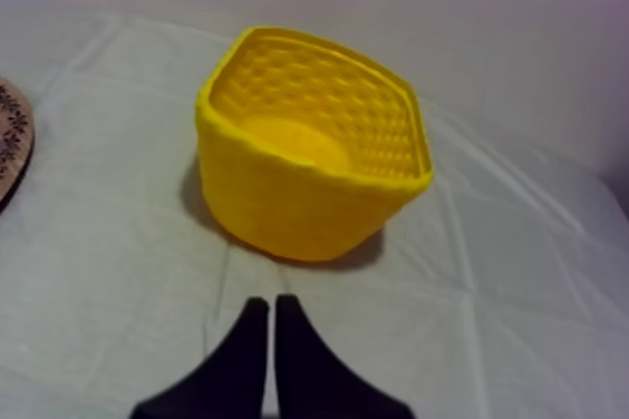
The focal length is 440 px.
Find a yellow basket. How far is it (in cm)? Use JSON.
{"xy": [356, 142], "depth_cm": 45.8}
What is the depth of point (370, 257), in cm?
37.6
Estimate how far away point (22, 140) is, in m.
0.33
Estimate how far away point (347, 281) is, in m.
0.35
